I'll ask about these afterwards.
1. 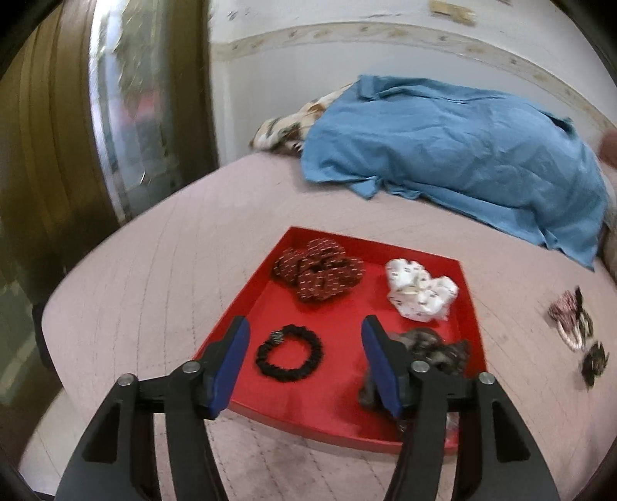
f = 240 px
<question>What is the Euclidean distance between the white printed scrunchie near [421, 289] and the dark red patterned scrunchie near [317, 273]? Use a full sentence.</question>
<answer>The straight-line distance between the white printed scrunchie near [421, 289] and the dark red patterned scrunchie near [317, 273] is 0.115 meters.</answer>
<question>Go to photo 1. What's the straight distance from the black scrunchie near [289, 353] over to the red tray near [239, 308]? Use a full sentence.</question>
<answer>From the black scrunchie near [289, 353] to the red tray near [239, 308] it is 0.064 meters.</answer>
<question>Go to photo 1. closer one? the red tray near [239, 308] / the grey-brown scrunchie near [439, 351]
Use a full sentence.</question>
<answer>The nearer to the camera, of the red tray near [239, 308] and the grey-brown scrunchie near [439, 351], is the grey-brown scrunchie.</answer>
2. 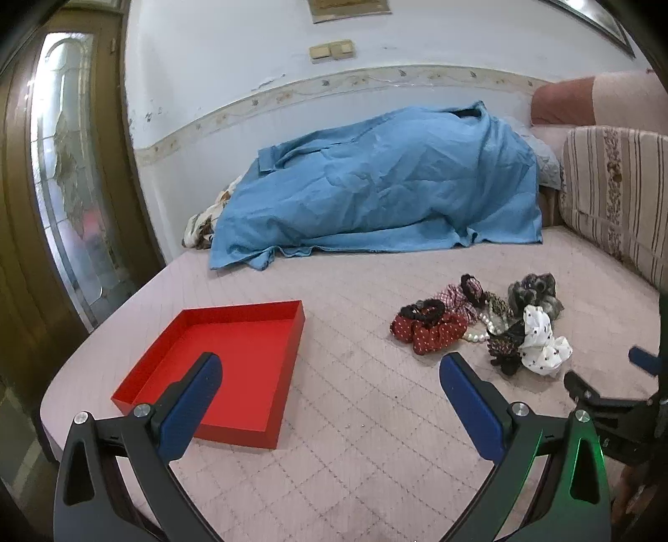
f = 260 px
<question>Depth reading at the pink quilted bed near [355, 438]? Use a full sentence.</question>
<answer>Measured from the camera, the pink quilted bed near [355, 438] is 0.211 meters away.</answer>
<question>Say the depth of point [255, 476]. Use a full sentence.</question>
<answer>Judging by eye, point [255, 476] is 0.180 meters from the camera.</answer>
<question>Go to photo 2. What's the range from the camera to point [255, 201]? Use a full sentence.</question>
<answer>Point [255, 201] is at a depth of 0.761 meters.</answer>
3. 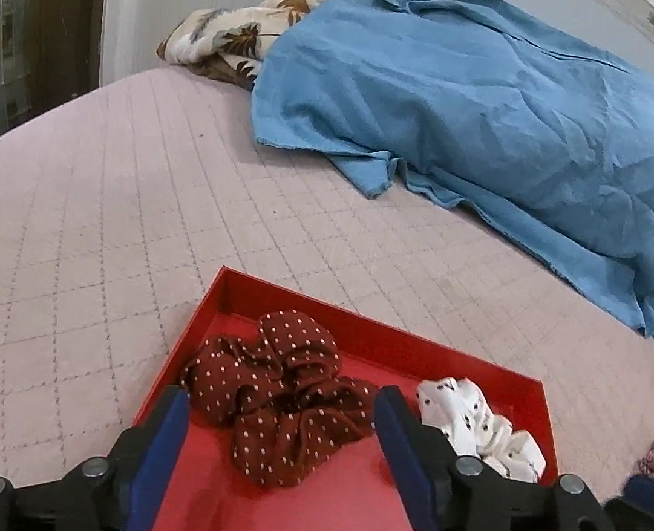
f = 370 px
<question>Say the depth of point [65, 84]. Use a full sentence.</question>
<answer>From the viewpoint of this photo, point [65, 84] is 0.711 meters away.</answer>
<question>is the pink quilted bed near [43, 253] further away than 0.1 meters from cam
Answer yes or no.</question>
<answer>yes</answer>
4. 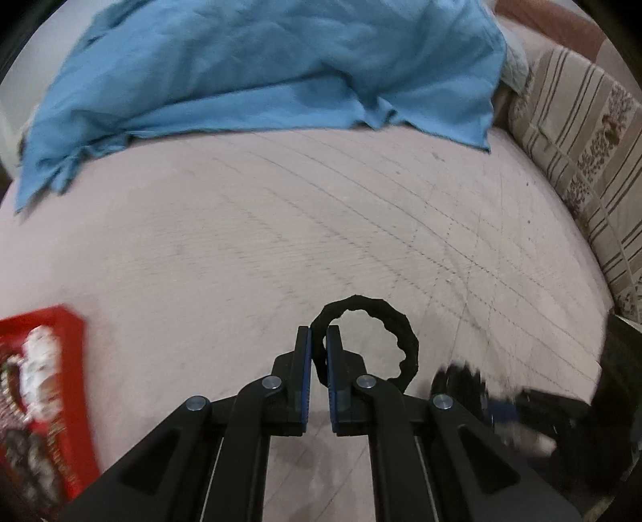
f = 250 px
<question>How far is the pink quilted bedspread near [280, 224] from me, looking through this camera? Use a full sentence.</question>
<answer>The z-distance from the camera to the pink quilted bedspread near [280, 224] is 0.217 meters.</answer>
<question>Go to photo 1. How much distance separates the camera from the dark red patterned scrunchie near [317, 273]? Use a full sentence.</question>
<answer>The dark red patterned scrunchie near [317, 273] sits 0.255 meters from the camera.</answer>
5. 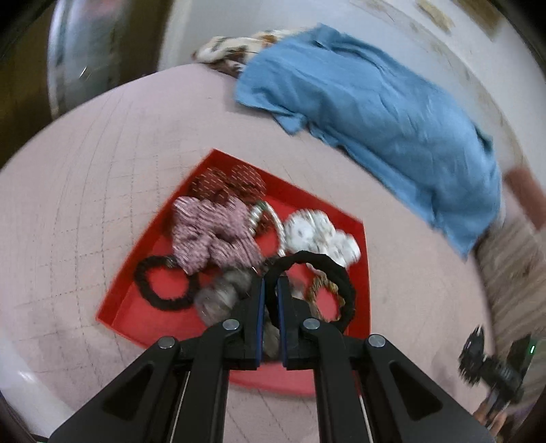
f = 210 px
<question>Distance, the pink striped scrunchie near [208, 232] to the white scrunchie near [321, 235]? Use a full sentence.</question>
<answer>Between the pink striped scrunchie near [208, 232] and the white scrunchie near [321, 235], the distance is 0.136 meters.</answer>
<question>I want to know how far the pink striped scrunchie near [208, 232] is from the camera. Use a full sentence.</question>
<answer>The image puts the pink striped scrunchie near [208, 232] at a depth of 0.183 meters.</answer>
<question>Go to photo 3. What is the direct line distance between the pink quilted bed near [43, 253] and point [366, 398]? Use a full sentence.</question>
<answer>Measured in 3D, the distance from the pink quilted bed near [43, 253] to point [366, 398] is 0.252 meters.</answer>
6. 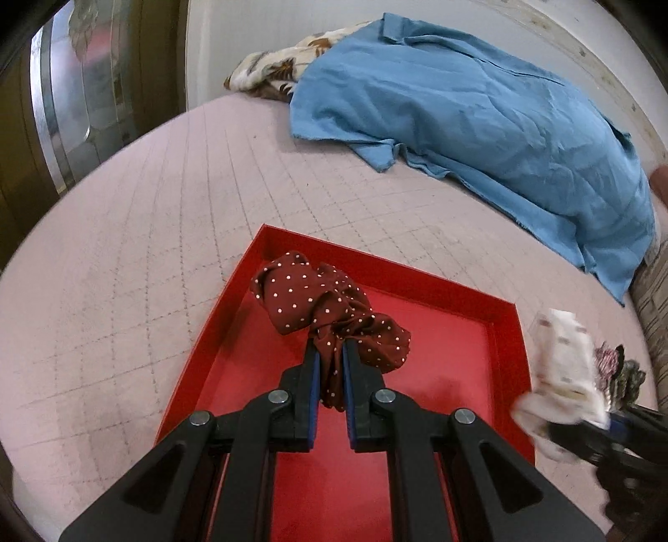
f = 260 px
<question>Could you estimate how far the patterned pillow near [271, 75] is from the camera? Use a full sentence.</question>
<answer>The scene depth at the patterned pillow near [271, 75] is 0.419 meters.</answer>
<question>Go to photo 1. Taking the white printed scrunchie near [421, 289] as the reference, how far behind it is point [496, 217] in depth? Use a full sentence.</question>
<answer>The depth offset of point [496, 217] relative to the white printed scrunchie near [421, 289] is 0.211 meters.</answer>
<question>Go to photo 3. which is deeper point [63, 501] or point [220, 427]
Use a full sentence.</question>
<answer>Between point [63, 501] and point [220, 427], the object deeper in the scene is point [220, 427].</answer>
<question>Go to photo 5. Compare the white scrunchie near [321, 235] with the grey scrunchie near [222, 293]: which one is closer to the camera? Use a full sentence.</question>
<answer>Comparing how far the white scrunchie near [321, 235] and the grey scrunchie near [222, 293] are from the camera, the nearer is the grey scrunchie.</answer>
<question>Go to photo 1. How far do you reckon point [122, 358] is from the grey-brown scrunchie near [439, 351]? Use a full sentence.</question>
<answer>Point [122, 358] and the grey-brown scrunchie near [439, 351] are 0.304 meters apart.</answer>
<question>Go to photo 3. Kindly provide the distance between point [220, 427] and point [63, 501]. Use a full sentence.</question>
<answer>The real-world distance between point [220, 427] and point [63, 501] is approximately 0.122 meters.</answer>
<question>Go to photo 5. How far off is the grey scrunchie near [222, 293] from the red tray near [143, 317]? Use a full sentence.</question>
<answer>The estimated distance from the grey scrunchie near [222, 293] to the red tray near [143, 317] is 0.077 meters.</answer>
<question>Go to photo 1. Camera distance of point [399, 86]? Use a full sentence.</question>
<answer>Relative to the camera, point [399, 86] sits at a depth of 0.630 meters.</answer>
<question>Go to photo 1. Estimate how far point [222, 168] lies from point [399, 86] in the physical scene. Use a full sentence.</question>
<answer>Between point [399, 86] and point [222, 168], the distance is 0.683 meters.</answer>
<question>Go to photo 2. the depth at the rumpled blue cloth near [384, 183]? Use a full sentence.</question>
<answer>The camera's distance to the rumpled blue cloth near [384, 183] comes out to 0.614 meters.</answer>
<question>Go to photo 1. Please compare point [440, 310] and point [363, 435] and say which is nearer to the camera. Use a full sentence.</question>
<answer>Of point [440, 310] and point [363, 435], nearest the camera position is point [363, 435].</answer>
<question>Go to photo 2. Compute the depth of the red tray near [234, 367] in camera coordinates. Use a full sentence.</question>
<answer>Seen from the camera, the red tray near [234, 367] lies at a depth of 0.325 meters.</answer>
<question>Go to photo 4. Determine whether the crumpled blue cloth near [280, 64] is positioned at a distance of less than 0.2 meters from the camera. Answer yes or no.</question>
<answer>no</answer>
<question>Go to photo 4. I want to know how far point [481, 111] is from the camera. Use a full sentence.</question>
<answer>The distance from the camera to point [481, 111] is 0.324 meters.</answer>
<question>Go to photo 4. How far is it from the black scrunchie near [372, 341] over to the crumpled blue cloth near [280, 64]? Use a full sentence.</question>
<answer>The black scrunchie near [372, 341] and the crumpled blue cloth near [280, 64] are 0.372 meters apart.</answer>
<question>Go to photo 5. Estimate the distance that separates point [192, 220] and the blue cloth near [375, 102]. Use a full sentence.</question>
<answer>A string stretched from point [192, 220] to the blue cloth near [375, 102] would measure 0.562 meters.</answer>
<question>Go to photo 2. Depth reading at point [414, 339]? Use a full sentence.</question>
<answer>Point [414, 339] is at a depth of 0.313 meters.</answer>
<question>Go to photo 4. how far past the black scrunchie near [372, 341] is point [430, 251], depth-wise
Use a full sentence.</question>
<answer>The front-to-back separation from the black scrunchie near [372, 341] back to point [430, 251] is 0.043 meters.</answer>
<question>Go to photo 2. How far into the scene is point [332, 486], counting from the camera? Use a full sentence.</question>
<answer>In camera coordinates, point [332, 486] has a depth of 0.167 meters.</answer>
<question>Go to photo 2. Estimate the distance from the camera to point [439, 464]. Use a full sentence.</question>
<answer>The z-distance from the camera to point [439, 464] is 0.166 meters.</answer>
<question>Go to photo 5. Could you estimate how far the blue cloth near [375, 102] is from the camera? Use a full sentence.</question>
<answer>The distance between the lens and the blue cloth near [375, 102] is 0.449 meters.</answer>
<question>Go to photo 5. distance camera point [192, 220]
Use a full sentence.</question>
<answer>The depth of point [192, 220] is 0.180 meters.</answer>
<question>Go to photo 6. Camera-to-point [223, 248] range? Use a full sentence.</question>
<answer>The camera is separated from point [223, 248] by 0.219 meters.</answer>
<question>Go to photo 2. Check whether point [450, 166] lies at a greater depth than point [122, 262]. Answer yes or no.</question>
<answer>no</answer>
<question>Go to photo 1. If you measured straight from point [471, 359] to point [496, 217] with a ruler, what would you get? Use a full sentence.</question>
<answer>The estimated distance from point [496, 217] to point [471, 359] is 0.460 meters.</answer>
